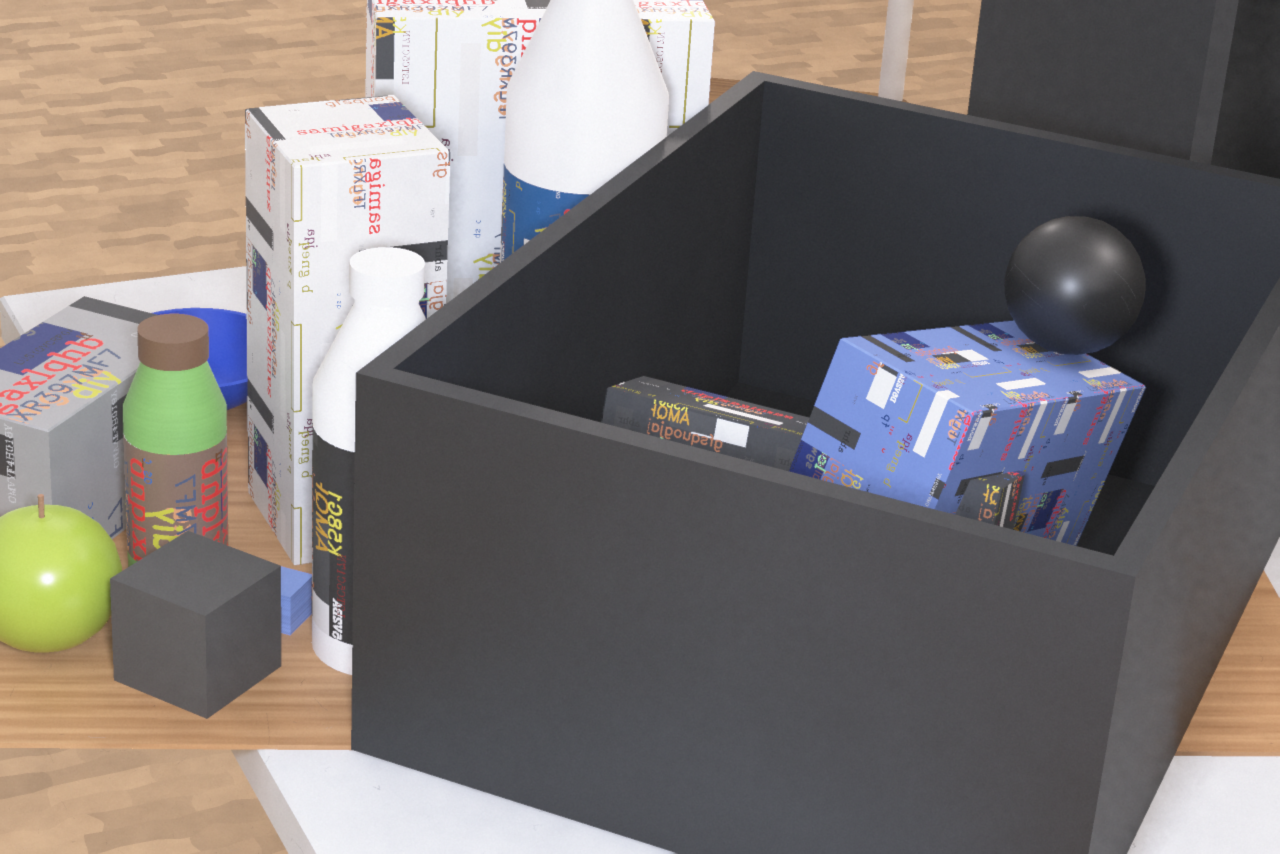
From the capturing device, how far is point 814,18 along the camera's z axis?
4.674 metres

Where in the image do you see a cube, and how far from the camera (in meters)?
[196,623], 1.054 meters

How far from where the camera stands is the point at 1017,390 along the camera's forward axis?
1.093m

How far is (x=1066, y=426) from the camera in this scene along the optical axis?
112.1 centimetres

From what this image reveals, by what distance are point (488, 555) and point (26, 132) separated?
10.269 feet

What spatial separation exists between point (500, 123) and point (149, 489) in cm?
26.7

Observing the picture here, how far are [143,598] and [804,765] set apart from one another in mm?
285

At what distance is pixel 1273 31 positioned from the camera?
155.1 centimetres

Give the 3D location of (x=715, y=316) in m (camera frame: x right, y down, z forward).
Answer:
(0.038, -0.056, 1.315)

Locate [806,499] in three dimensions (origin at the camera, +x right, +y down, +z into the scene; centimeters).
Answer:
(5.9, 2.6, 92.1)

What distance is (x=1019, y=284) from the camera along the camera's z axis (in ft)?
3.761

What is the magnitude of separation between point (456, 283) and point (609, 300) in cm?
15.4

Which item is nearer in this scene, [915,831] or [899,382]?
[915,831]

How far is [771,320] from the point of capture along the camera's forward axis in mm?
1352

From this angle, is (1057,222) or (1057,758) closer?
(1057,758)

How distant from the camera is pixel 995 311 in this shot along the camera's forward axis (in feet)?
4.255

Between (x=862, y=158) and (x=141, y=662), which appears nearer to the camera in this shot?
(x=141, y=662)

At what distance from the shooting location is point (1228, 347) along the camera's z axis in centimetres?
125.4
